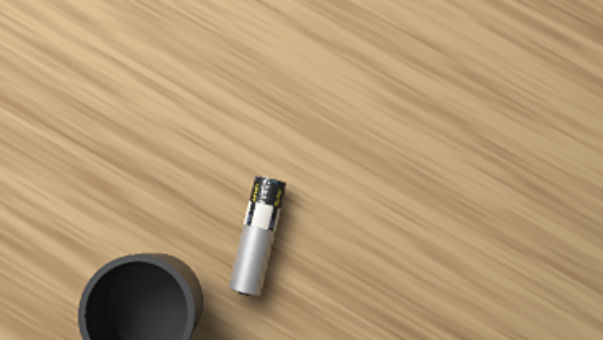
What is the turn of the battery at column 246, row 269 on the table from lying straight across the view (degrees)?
77°.
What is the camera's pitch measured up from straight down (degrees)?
6°.
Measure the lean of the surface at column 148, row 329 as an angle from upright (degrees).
90°.
